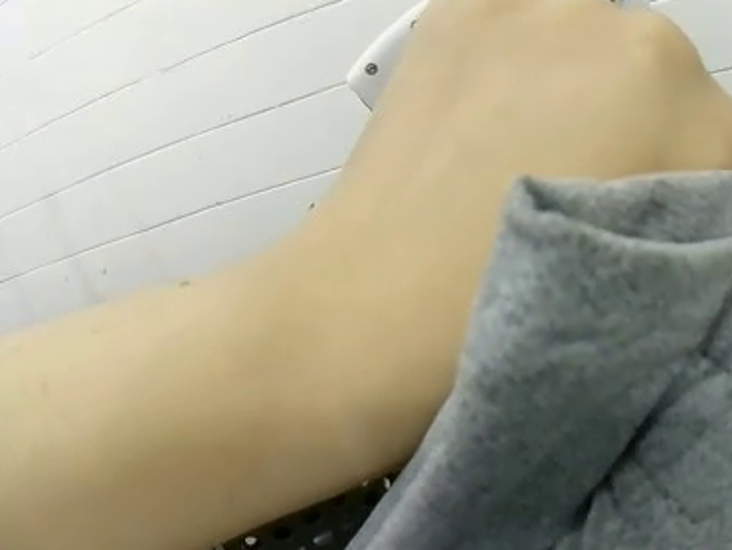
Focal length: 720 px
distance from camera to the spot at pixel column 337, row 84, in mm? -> about 1680 mm
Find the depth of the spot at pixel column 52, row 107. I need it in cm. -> about 182.4 cm
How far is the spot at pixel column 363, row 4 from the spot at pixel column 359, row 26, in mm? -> about 53 mm
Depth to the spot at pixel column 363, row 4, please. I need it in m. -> about 1.609 m
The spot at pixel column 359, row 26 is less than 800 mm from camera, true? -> nope
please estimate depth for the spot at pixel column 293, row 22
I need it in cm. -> about 164.4 cm
